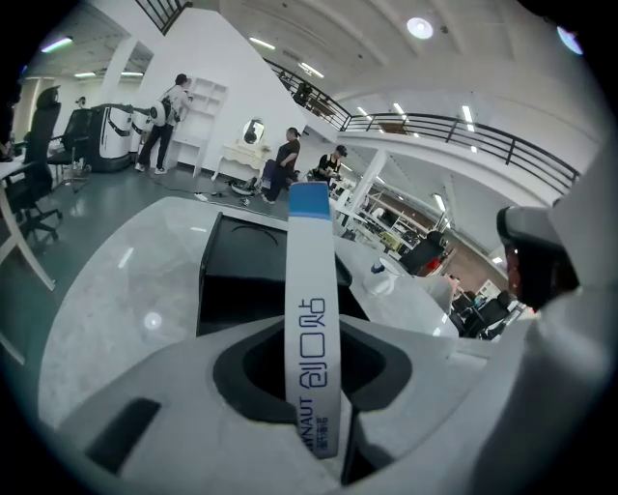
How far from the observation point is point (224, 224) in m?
0.242

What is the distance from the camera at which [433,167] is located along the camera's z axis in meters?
2.305

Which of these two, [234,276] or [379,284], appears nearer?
[234,276]

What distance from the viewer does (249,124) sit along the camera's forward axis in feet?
8.148

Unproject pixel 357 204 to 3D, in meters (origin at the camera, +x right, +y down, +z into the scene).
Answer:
(1.323, -1.038, 3.764)

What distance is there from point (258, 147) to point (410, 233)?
3.829m

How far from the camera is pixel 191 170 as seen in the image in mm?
2468

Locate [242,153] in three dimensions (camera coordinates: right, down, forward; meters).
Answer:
(-1.361, -1.843, 2.565)

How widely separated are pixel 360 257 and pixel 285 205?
9.889 ft

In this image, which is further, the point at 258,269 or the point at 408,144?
the point at 408,144

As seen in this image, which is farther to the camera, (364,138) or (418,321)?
(364,138)

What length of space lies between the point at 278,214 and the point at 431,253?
2505mm

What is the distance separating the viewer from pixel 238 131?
8.119ft

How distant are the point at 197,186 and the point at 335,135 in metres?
4.915

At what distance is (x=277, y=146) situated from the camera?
121.13 inches

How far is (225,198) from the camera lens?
7.176 feet

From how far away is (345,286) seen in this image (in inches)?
10.21
